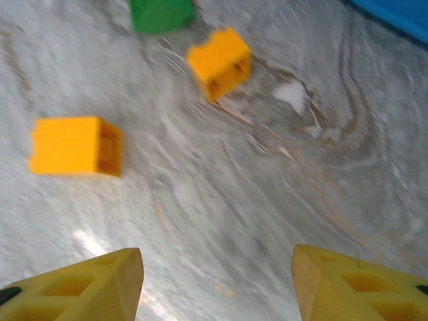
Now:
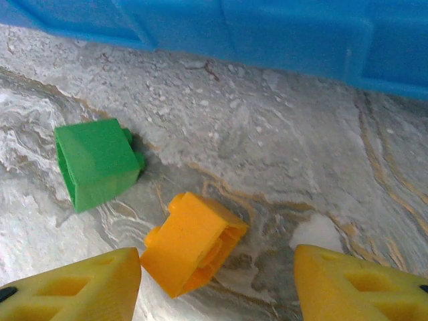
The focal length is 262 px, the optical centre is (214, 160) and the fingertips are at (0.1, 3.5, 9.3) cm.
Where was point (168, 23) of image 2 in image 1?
out of view
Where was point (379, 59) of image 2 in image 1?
out of view
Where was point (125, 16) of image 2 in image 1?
out of view
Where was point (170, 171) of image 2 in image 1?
[208, 28]
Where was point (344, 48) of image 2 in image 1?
out of view
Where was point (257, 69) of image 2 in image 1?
out of view
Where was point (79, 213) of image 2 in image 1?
[131, 37]
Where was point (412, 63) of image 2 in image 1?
out of view
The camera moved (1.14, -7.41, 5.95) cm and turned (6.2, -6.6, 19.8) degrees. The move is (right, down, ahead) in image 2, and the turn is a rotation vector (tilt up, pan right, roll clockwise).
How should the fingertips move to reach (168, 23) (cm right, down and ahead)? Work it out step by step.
Same point in image 1: out of view, so can't triangulate
Depth: about 9.3 cm
Right of the camera = (x - centre x) * depth / focal length = (168 - 214) * 9.3 / 262 = -1.6 cm
Down from the camera = (y - centre y) * depth / focal length = (23 - 160) * 9.3 / 262 = -4.9 cm
From the fingertips = (right, down, depth) - fingertips = (-1.6, -4.9, 9.3) - (0.1, 3.5, 9.3) = (-1.7, -8.4, 0.0) cm
Would closing now pinch that exact spot? no
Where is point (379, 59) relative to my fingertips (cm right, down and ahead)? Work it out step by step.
Same point in image 1: out of view, so can't triangulate
Depth: about 7.7 cm
Right of the camera = (x - centre x) * depth / focal length = (379 - 214) * 7.7 / 262 = 4.8 cm
Down from the camera = (y - centre y) * depth / focal length = (59 - 160) * 7.7 / 262 = -3.0 cm
From the fingertips = (right, down, depth) - fingertips = (4.8, -3.0, 7.7) - (0.1, 3.5, 9.3) = (4.7, -6.5, -1.6) cm
Would closing now pinch that exact spot? no
